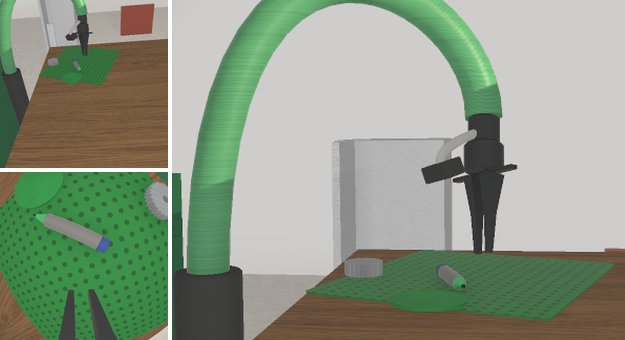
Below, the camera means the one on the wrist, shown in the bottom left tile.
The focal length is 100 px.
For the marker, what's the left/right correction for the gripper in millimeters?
Left 7 mm.
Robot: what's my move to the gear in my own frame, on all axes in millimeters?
Right 100 mm / up 115 mm / forward 14 mm.
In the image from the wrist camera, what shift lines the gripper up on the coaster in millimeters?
Left 62 mm / up 137 mm.
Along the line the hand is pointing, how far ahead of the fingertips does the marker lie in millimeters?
28 mm.
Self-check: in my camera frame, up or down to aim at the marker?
Up.
